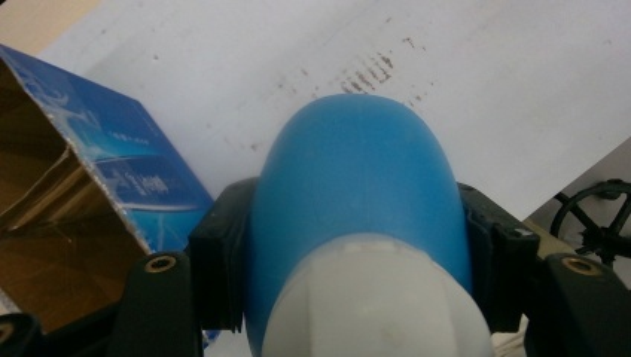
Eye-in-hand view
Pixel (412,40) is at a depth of 36.6cm.
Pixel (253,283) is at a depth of 8.0cm.
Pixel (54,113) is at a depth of 21.1cm.
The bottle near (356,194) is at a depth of 7.5cm.
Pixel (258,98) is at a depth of 37.1cm.
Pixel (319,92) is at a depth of 36.9cm.
